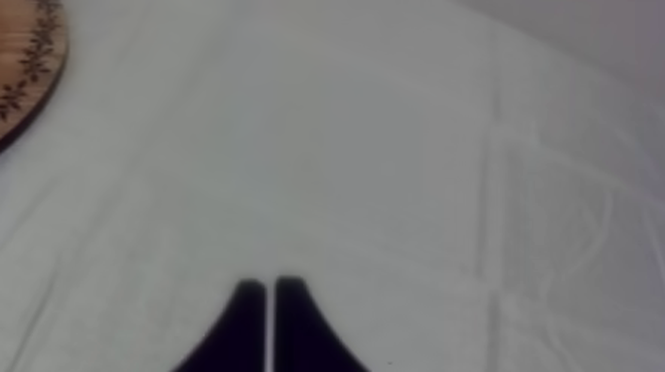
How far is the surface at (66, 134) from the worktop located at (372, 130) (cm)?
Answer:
21.0
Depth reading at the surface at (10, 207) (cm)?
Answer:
28.8
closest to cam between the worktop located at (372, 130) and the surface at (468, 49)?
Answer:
worktop located at (372, 130)
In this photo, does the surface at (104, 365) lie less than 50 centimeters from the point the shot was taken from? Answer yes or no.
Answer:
yes
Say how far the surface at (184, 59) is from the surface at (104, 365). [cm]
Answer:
24.3
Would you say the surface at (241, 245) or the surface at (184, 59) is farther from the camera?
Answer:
surface at (184, 59)
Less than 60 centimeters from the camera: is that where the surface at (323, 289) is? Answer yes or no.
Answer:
yes
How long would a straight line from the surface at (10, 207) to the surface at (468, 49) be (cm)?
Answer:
42.6
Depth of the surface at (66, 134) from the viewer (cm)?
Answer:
33.5
